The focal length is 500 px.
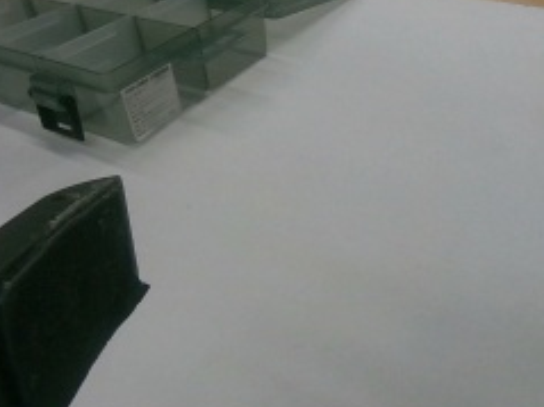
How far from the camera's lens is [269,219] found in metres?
0.214

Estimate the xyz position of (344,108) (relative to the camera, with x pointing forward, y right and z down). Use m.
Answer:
(0.278, 0.042, -0.054)

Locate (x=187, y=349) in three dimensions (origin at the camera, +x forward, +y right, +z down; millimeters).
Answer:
(171, -27, 49)

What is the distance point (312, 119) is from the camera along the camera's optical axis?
272mm

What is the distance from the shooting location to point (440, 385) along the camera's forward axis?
146mm

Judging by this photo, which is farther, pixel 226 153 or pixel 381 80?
pixel 381 80

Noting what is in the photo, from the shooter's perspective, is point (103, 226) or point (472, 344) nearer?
point (103, 226)

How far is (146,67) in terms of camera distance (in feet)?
0.831

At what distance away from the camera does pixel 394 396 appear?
5.76 inches

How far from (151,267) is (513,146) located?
17.7 cm

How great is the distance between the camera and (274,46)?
0.351 meters

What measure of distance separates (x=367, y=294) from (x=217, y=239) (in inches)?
2.67

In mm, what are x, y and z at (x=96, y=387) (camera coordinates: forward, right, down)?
(164, -54, 58)

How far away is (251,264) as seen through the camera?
196 millimetres

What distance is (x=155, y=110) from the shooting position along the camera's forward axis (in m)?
0.268

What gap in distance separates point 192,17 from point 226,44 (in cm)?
5.4

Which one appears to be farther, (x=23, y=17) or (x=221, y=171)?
(x=23, y=17)

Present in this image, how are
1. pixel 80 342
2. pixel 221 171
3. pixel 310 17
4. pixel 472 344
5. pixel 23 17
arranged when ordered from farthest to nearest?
pixel 310 17 > pixel 23 17 > pixel 221 171 > pixel 472 344 > pixel 80 342

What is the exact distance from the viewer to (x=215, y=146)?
0.859ft

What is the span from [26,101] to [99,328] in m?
0.249

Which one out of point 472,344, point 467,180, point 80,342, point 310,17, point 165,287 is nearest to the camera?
point 80,342

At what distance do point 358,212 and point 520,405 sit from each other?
9.9cm

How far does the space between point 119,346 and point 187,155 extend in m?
0.111
